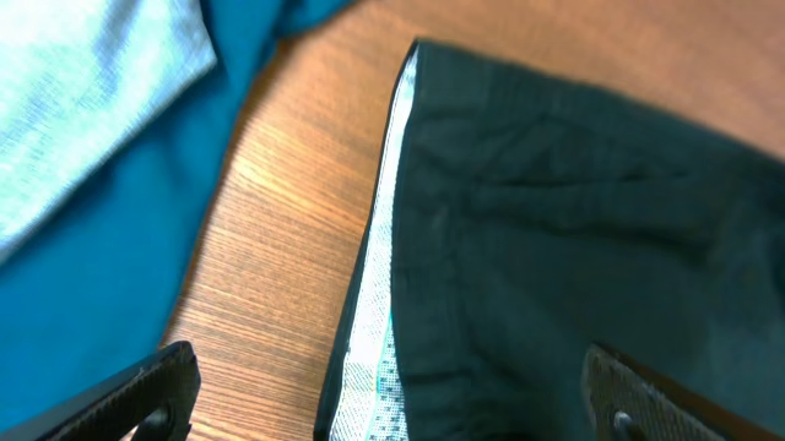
From the tips of the fingers, how far forward along the approach axis is the dark-blue garment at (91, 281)? A rough figure will do. Tell me briefly.
Answer:
Close to 87 mm.
What's the forward offset of the fabric at (102, 56) from the fingertips along the tool axis? A rough figure will do. Tell me briefly.
Answer:
Approximately 106 mm.
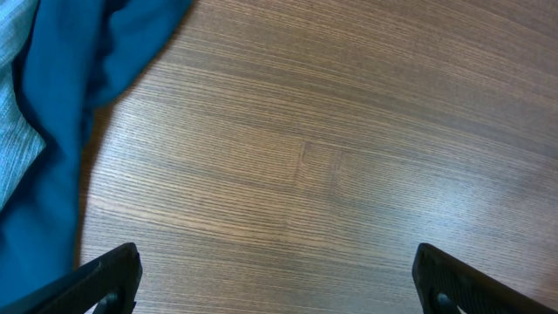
From the tips of the fingers, how far forward along the approach axis is the dark-blue garment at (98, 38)? A rough figure will do. Tell me briefly.
Answer:
Close to 156 mm.
What's the forward offset of the fabric at (22, 144) from the fingertips along the tool axis? A rough figure will do. Tell me briefly.
Answer:
Approximately 98 mm.
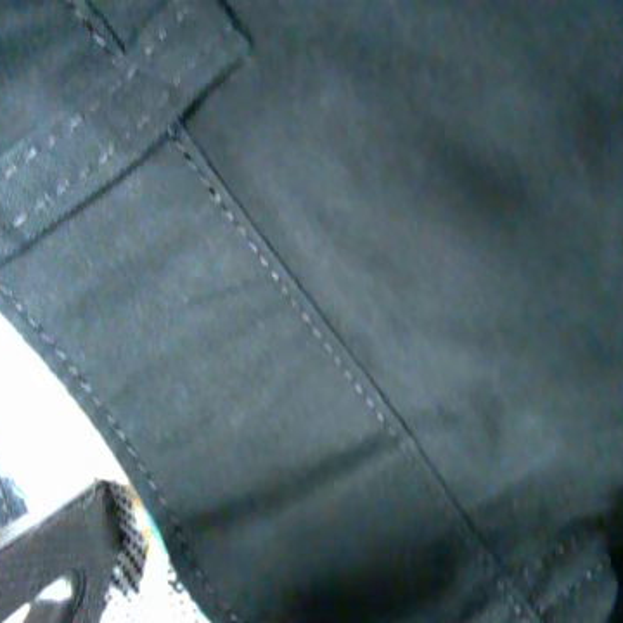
From the tips of the fingers, how far forward along the approach axis is the black fabric at (502, 267)? A rough figure will do. Tell me briefly.
Answer:
Close to 24 mm.
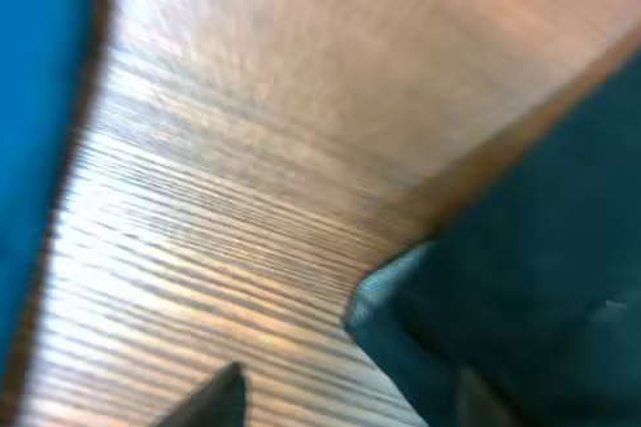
From the tips of the fingers, how far forward along the approach axis is the fabric at (585, 293)? A rough figure will do. Tell me briefly.
Answer:
Close to 88 mm.
